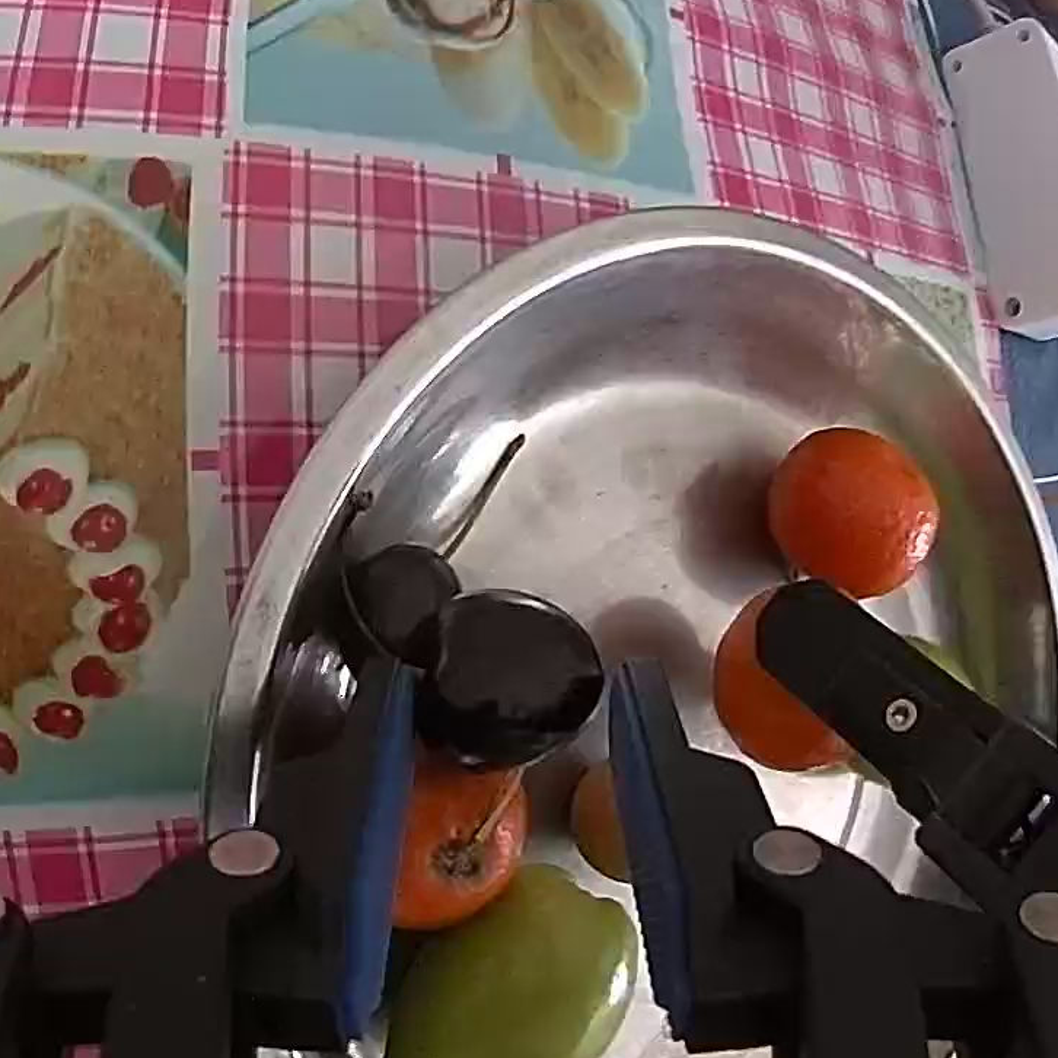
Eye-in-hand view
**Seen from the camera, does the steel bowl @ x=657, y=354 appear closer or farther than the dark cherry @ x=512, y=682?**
Farther.

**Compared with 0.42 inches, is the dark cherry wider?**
Yes.

